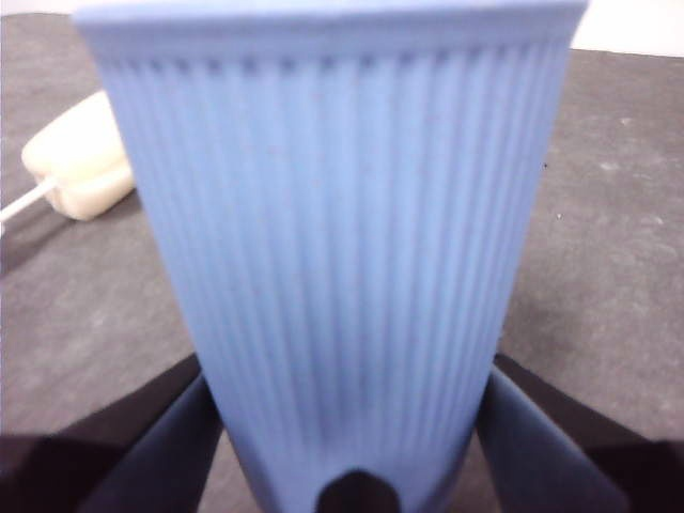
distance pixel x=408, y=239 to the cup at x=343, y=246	0.8 centimeters.
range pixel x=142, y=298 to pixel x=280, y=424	18.5 centimeters.
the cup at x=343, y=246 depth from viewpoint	6.0 centimeters.
